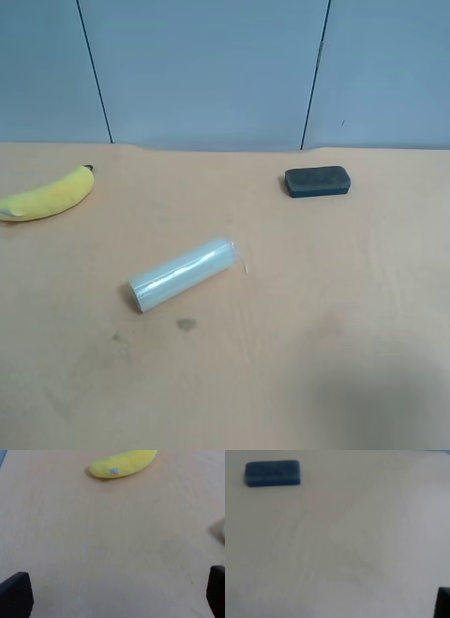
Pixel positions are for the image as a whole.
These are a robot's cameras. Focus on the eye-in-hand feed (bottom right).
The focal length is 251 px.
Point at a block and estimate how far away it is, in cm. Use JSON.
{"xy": [273, 473], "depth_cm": 51.2}
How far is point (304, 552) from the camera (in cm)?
43.4
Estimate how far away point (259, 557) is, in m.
0.42
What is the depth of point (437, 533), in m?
0.48
